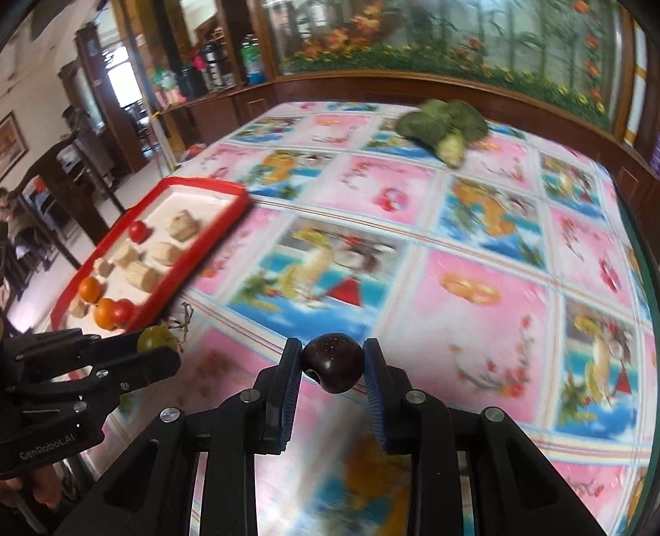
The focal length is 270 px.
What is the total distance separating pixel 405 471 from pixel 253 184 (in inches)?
14.21

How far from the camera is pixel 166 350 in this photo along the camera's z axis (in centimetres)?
12.2

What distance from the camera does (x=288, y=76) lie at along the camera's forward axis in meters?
1.124

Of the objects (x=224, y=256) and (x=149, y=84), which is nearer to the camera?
(x=224, y=256)

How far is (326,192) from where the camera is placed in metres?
0.304

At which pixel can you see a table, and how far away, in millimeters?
(482, 256), 214 millimeters

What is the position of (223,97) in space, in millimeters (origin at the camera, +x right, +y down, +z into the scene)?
(-577, -941, 1159)

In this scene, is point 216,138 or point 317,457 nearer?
point 317,457

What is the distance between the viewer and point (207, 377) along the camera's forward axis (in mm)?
177

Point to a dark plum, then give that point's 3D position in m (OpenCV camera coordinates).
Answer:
[334, 360], at (0.002, 0.037, 0.103)

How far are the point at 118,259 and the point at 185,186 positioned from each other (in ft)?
0.513

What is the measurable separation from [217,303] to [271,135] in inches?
14.77

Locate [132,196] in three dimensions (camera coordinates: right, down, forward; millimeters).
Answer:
(-2109, -784, 2197)

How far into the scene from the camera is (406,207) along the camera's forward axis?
269mm

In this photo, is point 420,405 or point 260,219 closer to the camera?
point 420,405

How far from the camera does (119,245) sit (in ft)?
1.005

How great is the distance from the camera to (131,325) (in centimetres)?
18.3

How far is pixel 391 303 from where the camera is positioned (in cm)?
19.9

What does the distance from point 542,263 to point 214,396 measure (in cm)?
31.1
